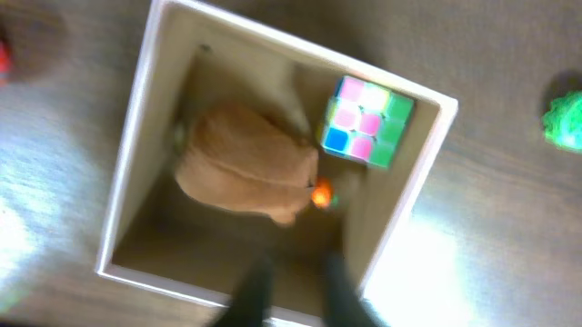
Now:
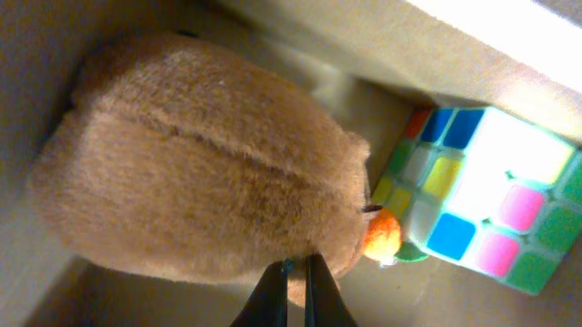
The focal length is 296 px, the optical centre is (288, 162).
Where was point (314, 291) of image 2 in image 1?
on the gripper
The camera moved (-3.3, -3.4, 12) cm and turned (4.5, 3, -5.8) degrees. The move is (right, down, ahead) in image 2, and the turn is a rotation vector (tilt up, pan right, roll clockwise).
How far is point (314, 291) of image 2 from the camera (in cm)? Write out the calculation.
Same point in image 1: it moves with the camera, so can't triangulate
Estimated depth ≈ 6.8 cm
